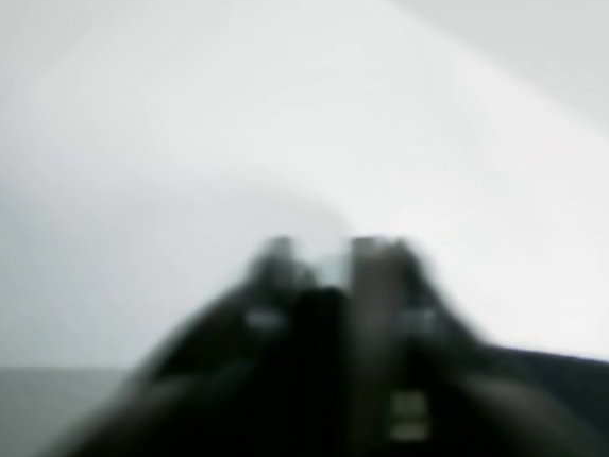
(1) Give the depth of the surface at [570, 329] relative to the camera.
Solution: roughly 0.109 m
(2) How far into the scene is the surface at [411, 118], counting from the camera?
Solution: roughly 0.123 m
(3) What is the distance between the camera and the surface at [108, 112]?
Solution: roughly 0.128 m
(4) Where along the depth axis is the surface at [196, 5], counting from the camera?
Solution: roughly 0.133 m
